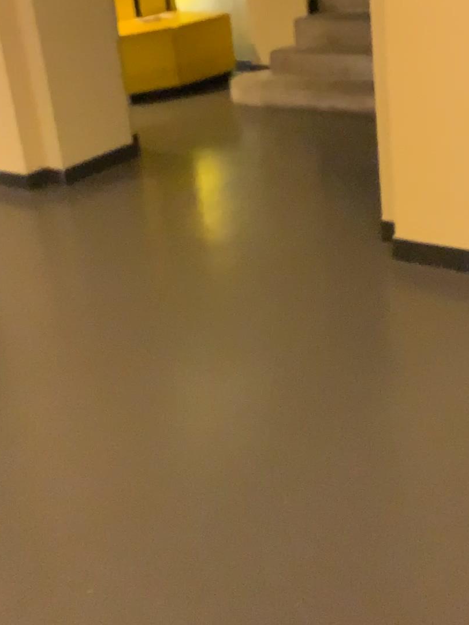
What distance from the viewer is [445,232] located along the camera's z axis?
3.34 metres

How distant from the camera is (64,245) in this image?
4002 mm

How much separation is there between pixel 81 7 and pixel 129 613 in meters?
3.42

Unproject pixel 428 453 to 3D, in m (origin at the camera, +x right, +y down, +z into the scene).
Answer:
(0.49, 0.35, 2.39)

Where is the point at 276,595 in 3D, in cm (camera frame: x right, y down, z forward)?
(9, 58, 201)

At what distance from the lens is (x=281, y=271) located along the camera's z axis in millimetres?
3531

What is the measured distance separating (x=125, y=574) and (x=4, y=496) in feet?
1.55

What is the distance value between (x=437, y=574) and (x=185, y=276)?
1820 mm

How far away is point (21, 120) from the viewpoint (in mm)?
4673

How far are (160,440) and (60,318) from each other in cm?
92

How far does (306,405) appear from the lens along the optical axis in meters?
2.67

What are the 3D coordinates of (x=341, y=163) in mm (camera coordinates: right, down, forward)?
(547, -758, 4695)

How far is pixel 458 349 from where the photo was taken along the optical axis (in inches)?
112

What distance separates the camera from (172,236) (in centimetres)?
398

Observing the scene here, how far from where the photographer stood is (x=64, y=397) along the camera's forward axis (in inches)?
112

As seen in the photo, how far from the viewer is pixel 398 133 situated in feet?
10.9
